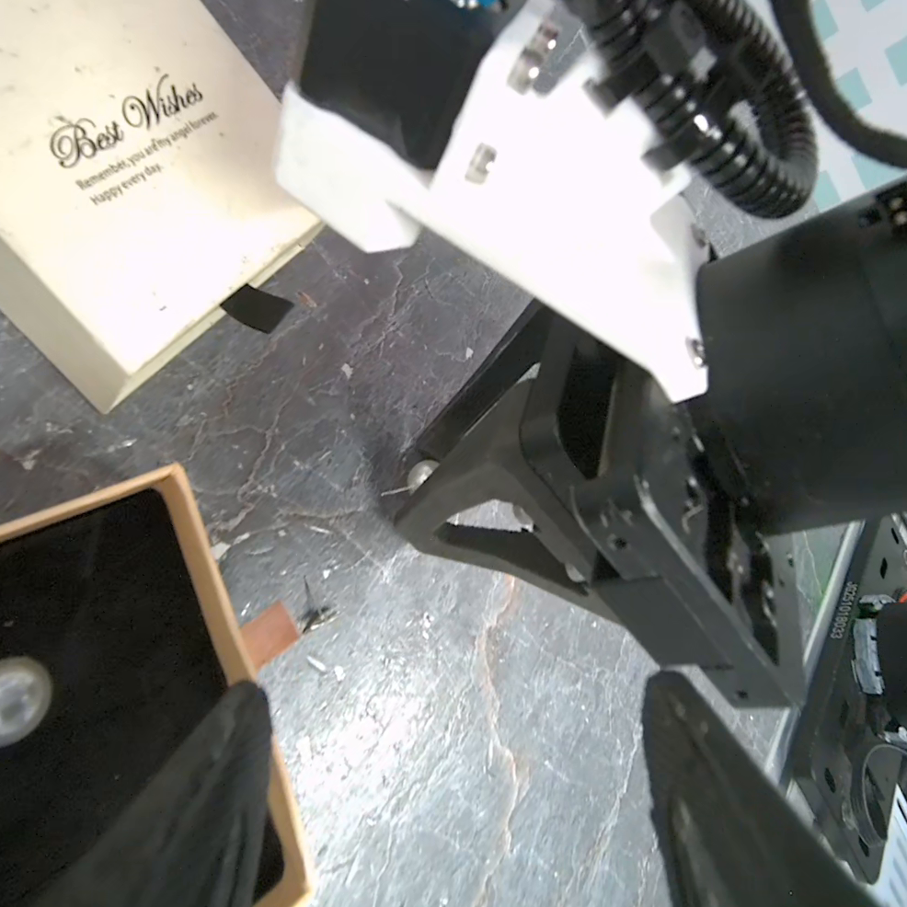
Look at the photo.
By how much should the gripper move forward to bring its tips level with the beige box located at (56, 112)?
About 8.0 cm, forward only.

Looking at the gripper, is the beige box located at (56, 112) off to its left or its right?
Left!

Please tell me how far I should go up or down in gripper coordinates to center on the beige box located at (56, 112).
Go 7.4 cm up.

